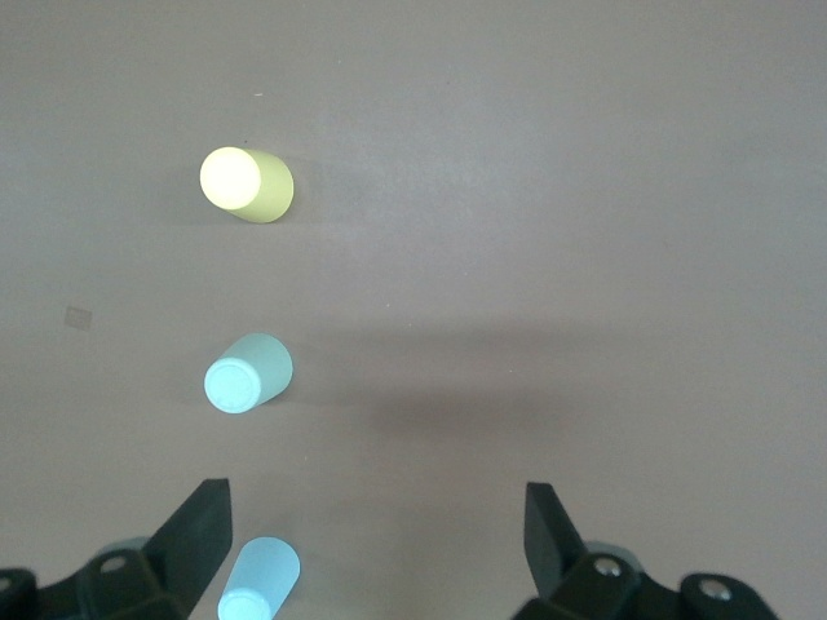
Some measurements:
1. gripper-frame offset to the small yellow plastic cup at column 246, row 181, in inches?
Left: 5.4 in; up: 5.6 in; forward: 11.7 in.
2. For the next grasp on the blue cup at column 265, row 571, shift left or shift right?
Left.
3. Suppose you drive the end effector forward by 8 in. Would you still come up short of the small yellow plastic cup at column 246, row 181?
Yes.
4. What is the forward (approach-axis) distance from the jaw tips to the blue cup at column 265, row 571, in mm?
336 mm.
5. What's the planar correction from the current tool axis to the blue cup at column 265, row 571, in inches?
Left: 5.8 in; down: 10.1 in.
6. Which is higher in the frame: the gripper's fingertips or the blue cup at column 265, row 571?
The gripper's fingertips.
